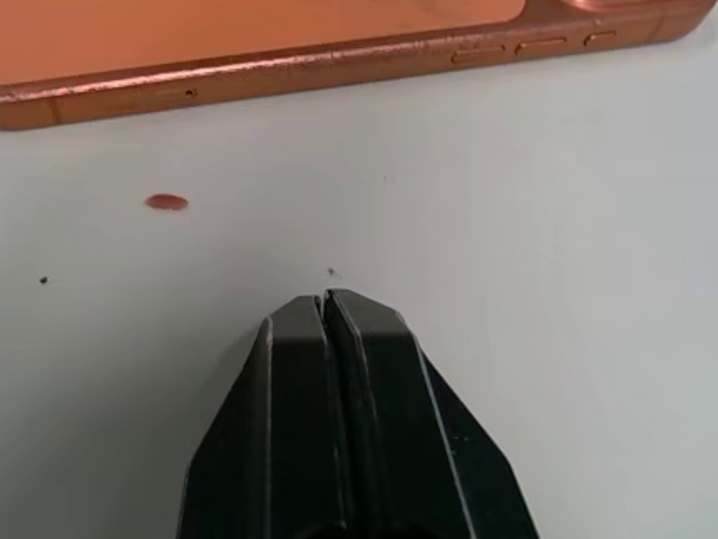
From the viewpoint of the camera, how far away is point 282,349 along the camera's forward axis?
0.072 meters

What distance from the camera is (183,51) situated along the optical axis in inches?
4.61

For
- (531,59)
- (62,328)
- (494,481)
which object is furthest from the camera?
(531,59)

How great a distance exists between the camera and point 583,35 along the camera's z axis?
0.145 metres

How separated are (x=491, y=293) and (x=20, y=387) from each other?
0.077 metres

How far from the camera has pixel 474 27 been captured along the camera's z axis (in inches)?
5.29

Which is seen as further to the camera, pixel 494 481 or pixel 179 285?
pixel 179 285

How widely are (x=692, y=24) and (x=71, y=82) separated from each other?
0.435 ft

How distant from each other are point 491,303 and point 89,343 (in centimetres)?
6.6

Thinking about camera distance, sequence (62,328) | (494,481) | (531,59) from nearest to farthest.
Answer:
1. (494,481)
2. (62,328)
3. (531,59)

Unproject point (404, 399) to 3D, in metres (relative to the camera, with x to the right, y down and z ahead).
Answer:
(0.004, 0.013, 0.068)

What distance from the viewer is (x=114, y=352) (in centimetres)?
9.8

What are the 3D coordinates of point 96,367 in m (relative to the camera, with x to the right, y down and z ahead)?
(-0.040, 0.015, 0.097)

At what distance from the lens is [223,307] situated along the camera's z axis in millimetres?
105

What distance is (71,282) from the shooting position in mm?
101

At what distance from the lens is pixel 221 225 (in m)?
0.110

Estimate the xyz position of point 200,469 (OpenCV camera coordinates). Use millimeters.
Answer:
(-15, 19, 62)

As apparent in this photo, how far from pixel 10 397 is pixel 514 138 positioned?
0.338 feet

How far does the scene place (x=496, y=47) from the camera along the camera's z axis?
138mm

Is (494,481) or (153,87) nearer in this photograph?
(494,481)

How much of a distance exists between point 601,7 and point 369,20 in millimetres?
51

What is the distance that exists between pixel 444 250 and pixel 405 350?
0.047 meters
